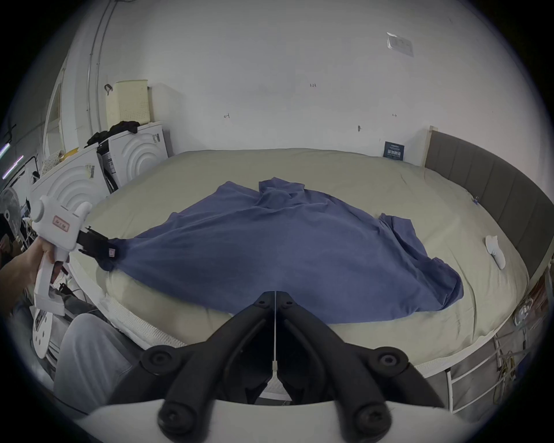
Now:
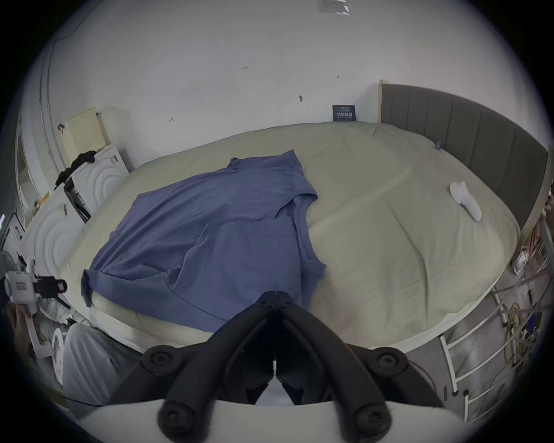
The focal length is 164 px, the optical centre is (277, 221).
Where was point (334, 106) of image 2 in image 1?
[387, 143]
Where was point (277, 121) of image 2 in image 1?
[332, 145]
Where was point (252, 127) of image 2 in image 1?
[306, 144]
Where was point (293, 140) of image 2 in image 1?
[358, 169]
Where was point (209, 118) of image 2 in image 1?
[266, 125]
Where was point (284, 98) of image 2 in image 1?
[343, 124]
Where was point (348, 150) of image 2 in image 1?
[411, 192]
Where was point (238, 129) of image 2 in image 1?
[293, 143]
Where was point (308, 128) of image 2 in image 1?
[365, 159]
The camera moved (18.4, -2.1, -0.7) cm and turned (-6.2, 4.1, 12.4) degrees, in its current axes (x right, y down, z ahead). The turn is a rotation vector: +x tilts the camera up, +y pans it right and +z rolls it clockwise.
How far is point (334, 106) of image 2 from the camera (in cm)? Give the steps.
Same point in image 1: (387, 143)
Lens distortion: too large to triangulate
Depth ≈ 93.3 cm
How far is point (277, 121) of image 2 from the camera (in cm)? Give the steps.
Same point in image 1: (332, 145)
Lens distortion: too large to triangulate
Depth ≈ 101.7 cm
